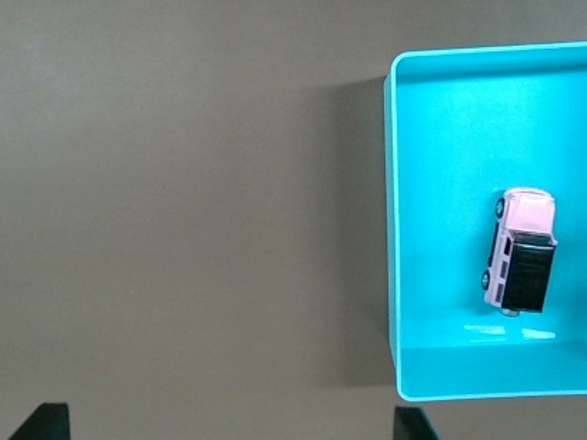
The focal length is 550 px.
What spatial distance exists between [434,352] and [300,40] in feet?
1.166

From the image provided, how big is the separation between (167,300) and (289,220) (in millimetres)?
160

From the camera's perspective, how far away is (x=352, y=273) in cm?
59.6

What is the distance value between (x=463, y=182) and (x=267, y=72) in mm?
231

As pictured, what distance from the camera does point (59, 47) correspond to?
55.7 centimetres

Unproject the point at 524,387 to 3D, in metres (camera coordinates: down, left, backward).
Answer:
(0.156, -0.214, -0.518)

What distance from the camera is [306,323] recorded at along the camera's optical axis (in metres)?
0.605

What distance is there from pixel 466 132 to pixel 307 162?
164 mm

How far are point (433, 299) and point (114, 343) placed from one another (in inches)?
13.94

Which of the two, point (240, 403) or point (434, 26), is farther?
point (240, 403)

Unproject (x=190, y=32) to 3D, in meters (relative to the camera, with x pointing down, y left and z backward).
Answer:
(-0.190, 0.104, -0.555)

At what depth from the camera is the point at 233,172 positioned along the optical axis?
579 millimetres

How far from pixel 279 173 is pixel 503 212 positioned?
23.6cm

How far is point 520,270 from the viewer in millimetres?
556

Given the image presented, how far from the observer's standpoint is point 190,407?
62.3 centimetres

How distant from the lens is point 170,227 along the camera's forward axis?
58.8 cm

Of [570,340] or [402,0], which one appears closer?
[402,0]

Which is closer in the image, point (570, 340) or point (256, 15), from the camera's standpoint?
point (256, 15)

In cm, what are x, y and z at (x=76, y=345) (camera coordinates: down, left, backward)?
(14.0, 24.4, -61.1)

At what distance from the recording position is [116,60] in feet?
1.835

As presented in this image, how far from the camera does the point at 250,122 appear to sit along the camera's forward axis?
57.0cm
